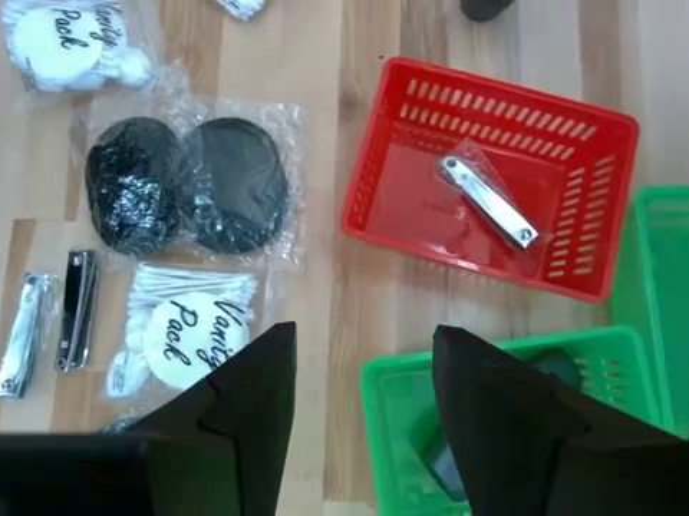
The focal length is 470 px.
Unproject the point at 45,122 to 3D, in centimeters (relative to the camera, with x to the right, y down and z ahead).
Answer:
(-21.3, -9.6, 31.9)

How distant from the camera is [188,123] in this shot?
31.7 cm

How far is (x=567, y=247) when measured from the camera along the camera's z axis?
0.300m

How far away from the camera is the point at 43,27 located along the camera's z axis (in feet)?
0.991

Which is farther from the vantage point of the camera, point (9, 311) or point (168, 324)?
point (9, 311)

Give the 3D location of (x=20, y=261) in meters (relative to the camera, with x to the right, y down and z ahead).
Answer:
(-0.219, 0.002, 0.303)

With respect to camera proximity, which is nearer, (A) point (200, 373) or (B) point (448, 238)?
(A) point (200, 373)

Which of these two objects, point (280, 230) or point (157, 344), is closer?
point (157, 344)

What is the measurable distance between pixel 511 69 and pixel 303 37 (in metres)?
0.153

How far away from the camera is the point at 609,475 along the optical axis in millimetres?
51

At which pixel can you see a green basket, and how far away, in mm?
[404, 412], 297 mm

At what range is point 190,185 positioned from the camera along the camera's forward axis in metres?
0.301

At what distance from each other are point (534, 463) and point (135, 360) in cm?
26.0

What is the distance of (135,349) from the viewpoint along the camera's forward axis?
0.278 metres

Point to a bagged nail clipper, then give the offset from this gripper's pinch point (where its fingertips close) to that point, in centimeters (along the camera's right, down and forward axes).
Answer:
(490, 201), offset (9.1, -5.6, 20.3)

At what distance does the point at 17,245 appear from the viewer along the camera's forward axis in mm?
304

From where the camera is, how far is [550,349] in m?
0.292

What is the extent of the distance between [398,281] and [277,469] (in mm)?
235

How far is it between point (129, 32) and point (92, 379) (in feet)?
0.792
